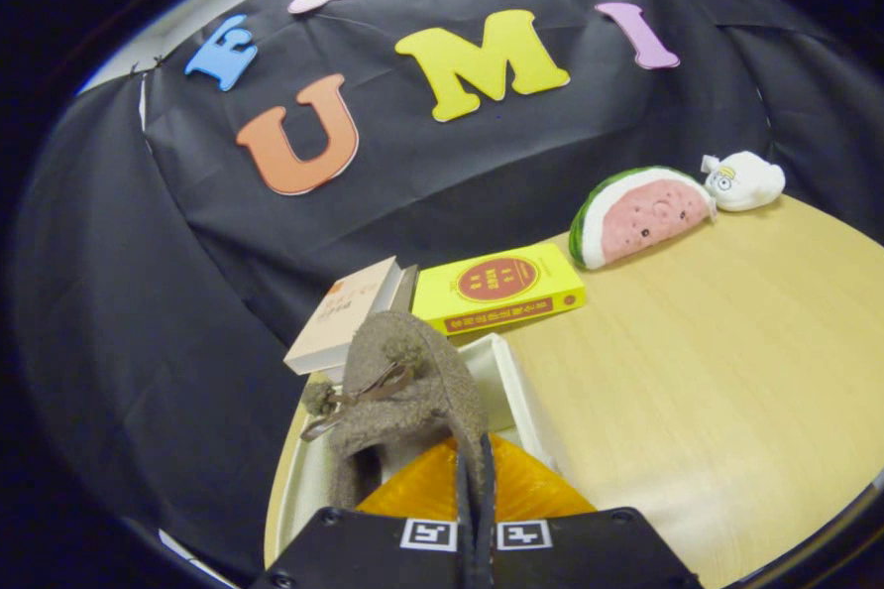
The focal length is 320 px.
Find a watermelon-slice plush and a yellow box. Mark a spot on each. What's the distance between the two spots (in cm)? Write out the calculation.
Watermelon-slice plush: pixel (648, 203), depth ≈ 47.5 cm
Yellow box: pixel (481, 293), depth ≈ 50.2 cm
Difference across the image ≈ 33.4 cm
Depth difference = 50.2 − 47.5 = 2.7 cm
Distance = √(difference across the image² + depth difference²) = √(33.4² + 2.7²) = 33.5 cm
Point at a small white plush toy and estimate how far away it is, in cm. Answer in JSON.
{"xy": [744, 181], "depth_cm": 44.3}
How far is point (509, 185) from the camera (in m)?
0.744
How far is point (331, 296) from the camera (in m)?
0.611
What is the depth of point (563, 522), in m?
0.063
